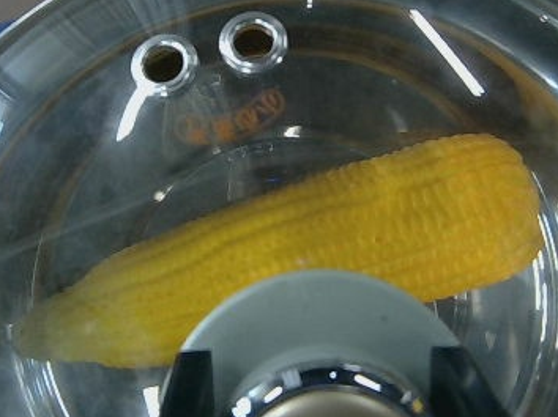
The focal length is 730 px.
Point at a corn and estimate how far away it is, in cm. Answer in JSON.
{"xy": [435, 217], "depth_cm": 22.4}
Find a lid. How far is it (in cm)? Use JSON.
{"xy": [232, 60], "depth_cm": 21.8}
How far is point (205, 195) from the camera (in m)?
0.24
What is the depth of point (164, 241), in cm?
23.4
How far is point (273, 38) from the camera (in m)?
0.21
